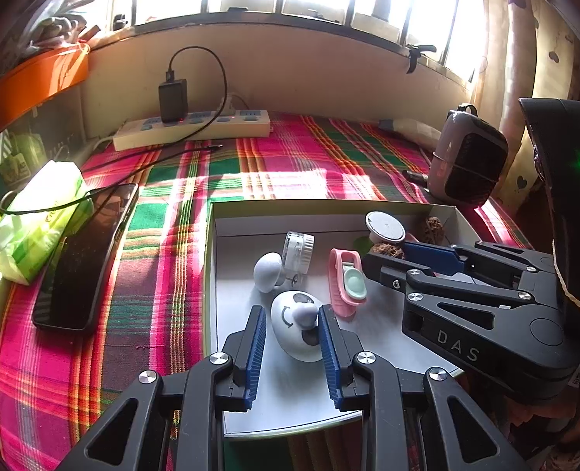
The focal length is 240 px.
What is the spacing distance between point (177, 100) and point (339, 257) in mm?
323

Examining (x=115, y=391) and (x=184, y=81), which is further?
(x=184, y=81)

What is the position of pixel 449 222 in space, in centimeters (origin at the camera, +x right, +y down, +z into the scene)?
(17.3, -1.7, 21.8)

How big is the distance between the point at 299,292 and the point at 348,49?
48.0 cm

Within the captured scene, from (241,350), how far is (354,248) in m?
0.136

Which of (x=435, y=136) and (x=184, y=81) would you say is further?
(x=435, y=136)

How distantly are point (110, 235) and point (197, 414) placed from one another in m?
0.175

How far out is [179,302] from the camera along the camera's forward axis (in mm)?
142

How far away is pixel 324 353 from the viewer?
0.090 meters

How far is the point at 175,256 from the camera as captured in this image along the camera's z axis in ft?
0.548

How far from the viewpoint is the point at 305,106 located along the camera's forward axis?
0.444 m

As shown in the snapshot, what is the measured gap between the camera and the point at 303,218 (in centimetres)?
18.7

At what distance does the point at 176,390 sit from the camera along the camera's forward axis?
0.060 meters

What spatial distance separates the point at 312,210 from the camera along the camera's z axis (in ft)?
0.602

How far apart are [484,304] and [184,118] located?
0.413 metres

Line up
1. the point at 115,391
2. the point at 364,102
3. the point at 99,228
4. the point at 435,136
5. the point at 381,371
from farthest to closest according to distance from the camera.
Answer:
the point at 364,102 → the point at 435,136 → the point at 99,228 → the point at 115,391 → the point at 381,371

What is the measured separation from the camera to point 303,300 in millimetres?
126

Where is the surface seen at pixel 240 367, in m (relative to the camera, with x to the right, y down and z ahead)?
(-0.017, 0.045, 0.071)

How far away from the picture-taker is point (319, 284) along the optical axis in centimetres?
16.4

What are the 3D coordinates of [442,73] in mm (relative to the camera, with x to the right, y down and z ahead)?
(376, -415, 407)

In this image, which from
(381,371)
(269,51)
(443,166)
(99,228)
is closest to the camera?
(381,371)

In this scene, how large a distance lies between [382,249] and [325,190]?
0.113 meters

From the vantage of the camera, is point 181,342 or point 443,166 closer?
point 181,342
